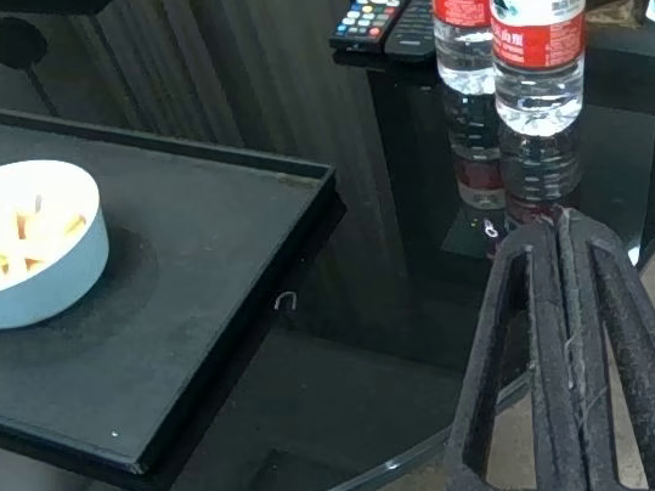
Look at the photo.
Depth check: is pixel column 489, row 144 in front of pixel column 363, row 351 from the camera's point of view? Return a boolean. false
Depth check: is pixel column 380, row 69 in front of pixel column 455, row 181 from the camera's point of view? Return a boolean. false
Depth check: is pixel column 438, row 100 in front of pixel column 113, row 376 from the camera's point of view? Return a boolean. false
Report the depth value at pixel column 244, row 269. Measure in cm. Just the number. 52.1
